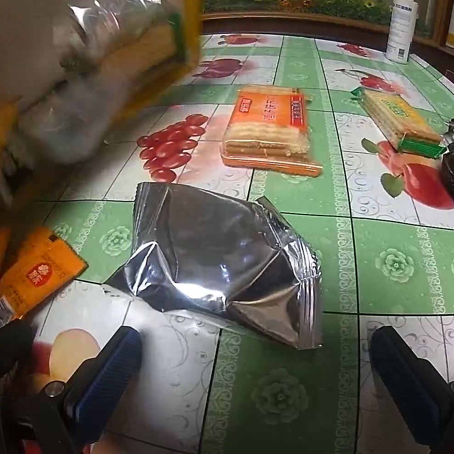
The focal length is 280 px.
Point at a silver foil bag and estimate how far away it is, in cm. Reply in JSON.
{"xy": [228, 263], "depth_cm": 11.3}
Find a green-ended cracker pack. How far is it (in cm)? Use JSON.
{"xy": [402, 126], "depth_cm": 18.6}
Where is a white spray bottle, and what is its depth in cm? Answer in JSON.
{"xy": [402, 29], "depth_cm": 33.1}
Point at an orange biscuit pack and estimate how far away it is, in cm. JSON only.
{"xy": [269, 130], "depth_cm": 17.1}
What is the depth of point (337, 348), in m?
0.112
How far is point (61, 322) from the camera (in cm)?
11.7
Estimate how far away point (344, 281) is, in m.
0.131
